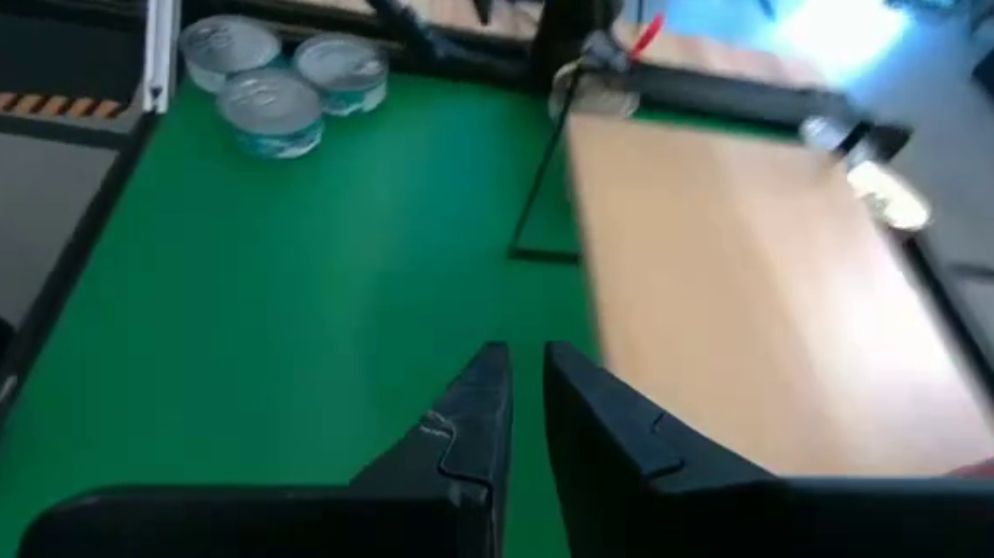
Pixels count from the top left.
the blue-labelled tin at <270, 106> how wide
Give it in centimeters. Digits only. 7.9
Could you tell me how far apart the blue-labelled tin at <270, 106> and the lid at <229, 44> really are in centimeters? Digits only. 9.5
